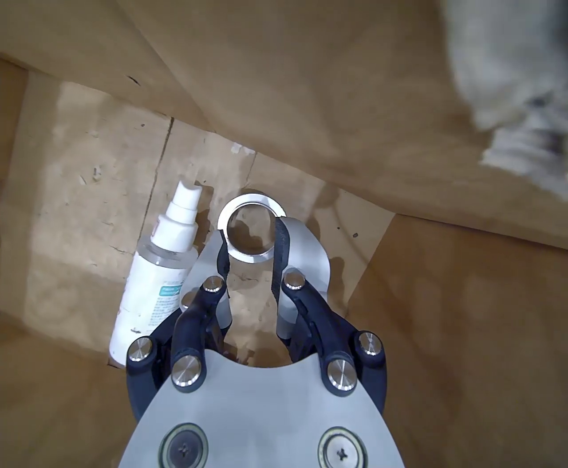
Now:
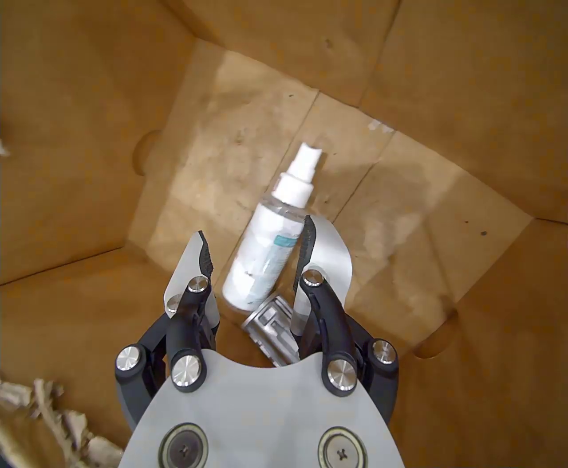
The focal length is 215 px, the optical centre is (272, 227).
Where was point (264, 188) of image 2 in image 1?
[139, 228]
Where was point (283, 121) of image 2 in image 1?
[145, 151]
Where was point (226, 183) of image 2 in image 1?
[96, 227]
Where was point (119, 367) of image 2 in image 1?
on the gripper
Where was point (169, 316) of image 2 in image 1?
on the gripper
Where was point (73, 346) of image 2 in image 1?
out of view
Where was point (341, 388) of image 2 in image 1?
on the gripper
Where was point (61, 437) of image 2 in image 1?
out of view
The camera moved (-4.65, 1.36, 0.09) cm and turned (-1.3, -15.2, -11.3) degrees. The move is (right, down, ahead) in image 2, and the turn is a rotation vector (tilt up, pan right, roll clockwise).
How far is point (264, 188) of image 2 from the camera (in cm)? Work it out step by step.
In image 1: (139, 228)
Lens distortion: small
Corrected for the turn = (139, 228) rotated by (1.3, 15.2, 11.3) degrees = (210, 205)
Parallax in x = 210 − 264 = -54 px
Pixels from centre = 210 − 272 = -62 px
Depth = (focal length × move right − pixels from centre × move ahead) / parallax = (215 × (-4.65) − (-62) × 0.09) / (-54) = (-999.75 − (-5.58)) / (-54) = -994.17 / (-54) = 18.4 cm
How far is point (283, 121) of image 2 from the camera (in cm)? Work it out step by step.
In image 1: (145, 151)
Lens distortion: small
Corrected for the turn = (145, 151) rotated by (1.3, 15.2, 11.3) degrees = (227, 137)
Parallax in x = 227 − 283 = -56 px
Pixels from centre = 227 − 272 = -45 px
Depth = (focal length × move right − pixels from centre × move ahead) / parallax = (215 × (-4.65) − (-45) × 0.09) / (-56) = (-999.75 − (-4.05)) / (-56) = -995.7 / (-56) = 17.8 cm
